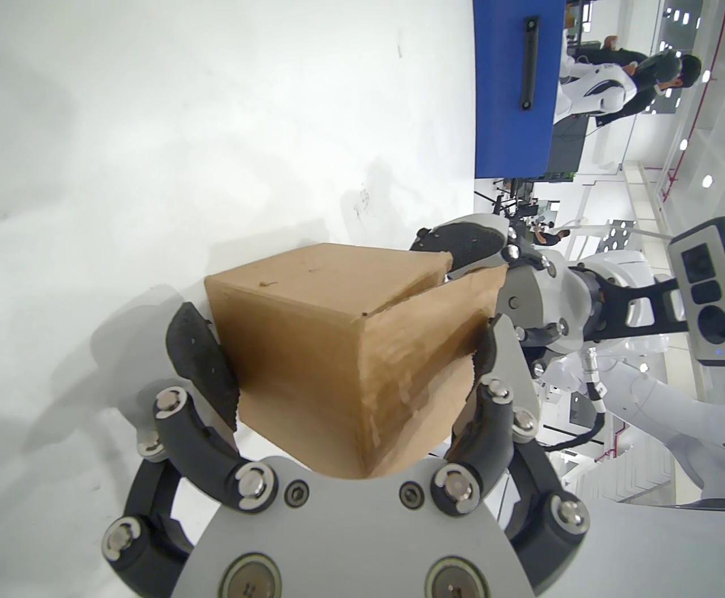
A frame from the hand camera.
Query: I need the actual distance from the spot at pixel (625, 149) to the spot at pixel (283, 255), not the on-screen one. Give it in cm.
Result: About 767.1 cm apart.
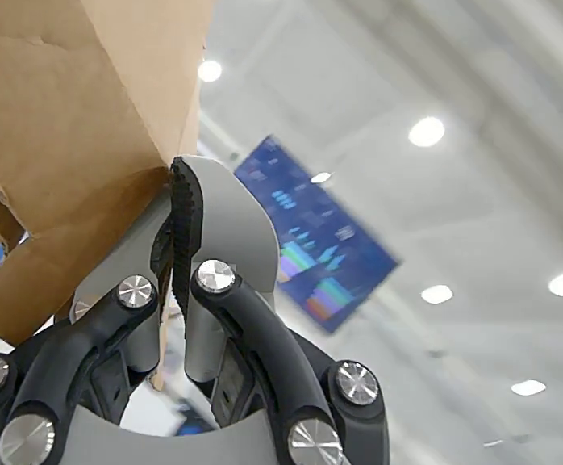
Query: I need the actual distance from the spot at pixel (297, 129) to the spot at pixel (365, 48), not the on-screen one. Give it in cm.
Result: About 114.0 cm apart.
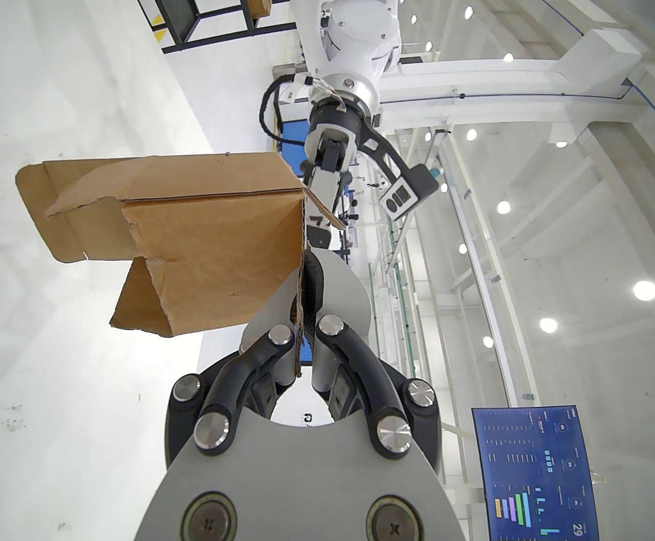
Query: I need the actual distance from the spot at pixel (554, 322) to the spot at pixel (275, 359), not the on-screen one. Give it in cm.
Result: About 433.3 cm apart.
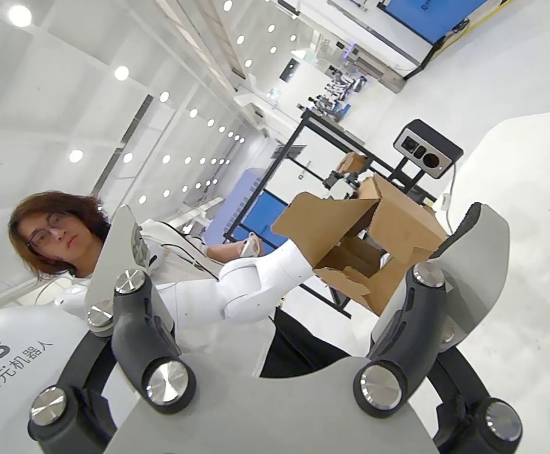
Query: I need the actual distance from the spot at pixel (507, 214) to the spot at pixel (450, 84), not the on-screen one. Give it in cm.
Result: About 307.2 cm apart.
